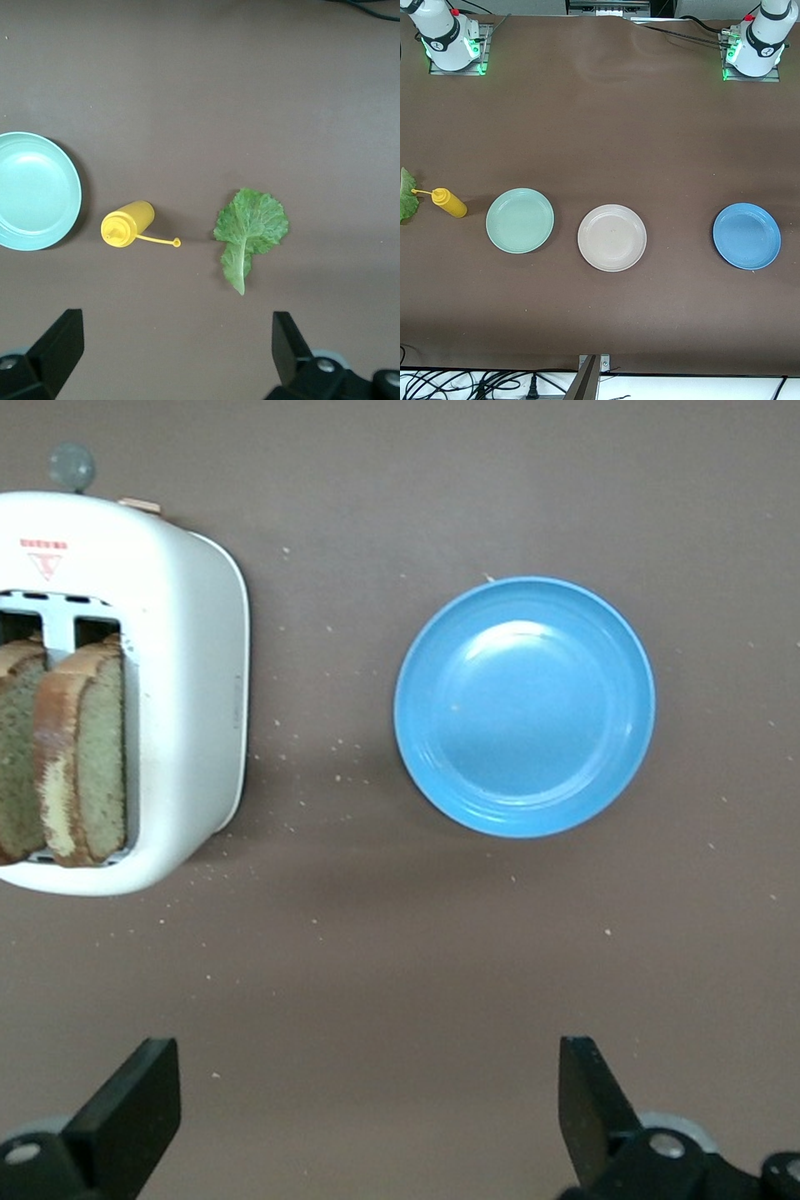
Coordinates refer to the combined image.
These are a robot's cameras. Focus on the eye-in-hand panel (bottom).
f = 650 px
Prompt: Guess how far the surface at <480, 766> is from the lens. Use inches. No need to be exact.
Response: That's 20 inches.

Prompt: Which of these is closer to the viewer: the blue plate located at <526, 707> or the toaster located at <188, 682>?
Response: The toaster sits closer.

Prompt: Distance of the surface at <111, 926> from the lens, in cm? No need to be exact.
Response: The depth is 56 centimetres.

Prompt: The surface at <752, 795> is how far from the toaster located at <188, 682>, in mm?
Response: Somewhere around 450 millimetres.

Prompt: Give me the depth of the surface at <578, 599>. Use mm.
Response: Maybe 476 millimetres.

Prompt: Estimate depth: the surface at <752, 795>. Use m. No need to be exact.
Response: That's 0.53 metres.

